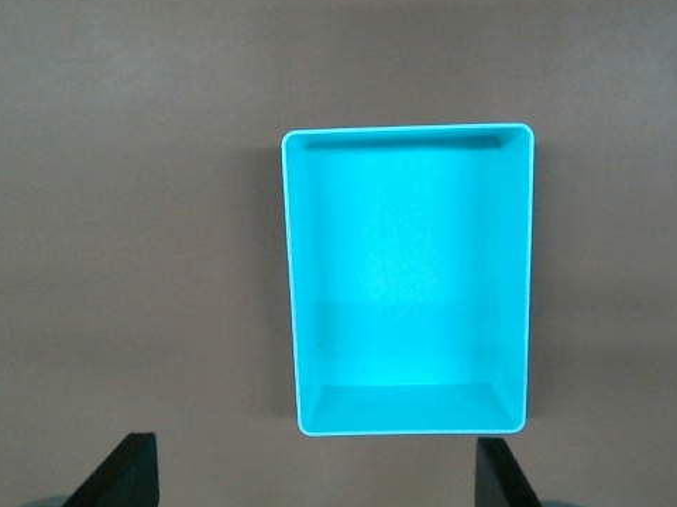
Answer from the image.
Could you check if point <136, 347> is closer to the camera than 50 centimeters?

no

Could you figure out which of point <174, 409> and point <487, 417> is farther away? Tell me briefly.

Point <174, 409>.

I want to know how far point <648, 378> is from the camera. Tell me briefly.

About 64.2 centimeters from the camera.

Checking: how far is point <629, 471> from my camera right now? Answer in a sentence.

I'd say 66.6 centimeters.

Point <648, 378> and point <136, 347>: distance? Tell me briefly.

Somewhere around 62.3 centimeters.

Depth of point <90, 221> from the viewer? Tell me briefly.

Somewhere near 65.0 centimeters.

